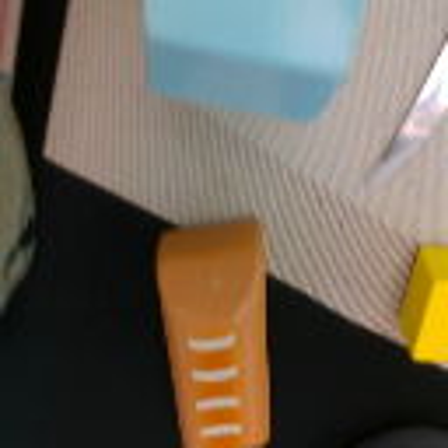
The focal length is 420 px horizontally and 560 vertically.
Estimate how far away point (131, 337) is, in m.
0.214
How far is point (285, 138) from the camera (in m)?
0.174
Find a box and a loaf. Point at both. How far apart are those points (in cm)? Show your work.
Box: at (428, 302), depth ≈ 18.8 cm
Loaf: at (215, 334), depth ≈ 18.7 cm
Difference in the image plane ≈ 9.4 cm
Depth difference = 18.8 − 18.7 = 0.1 cm
Straight-line distance = √(difference in the image plane² + depth difference²) = √(9.4² + 0.1²) = 9.4 cm
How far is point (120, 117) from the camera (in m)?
0.172
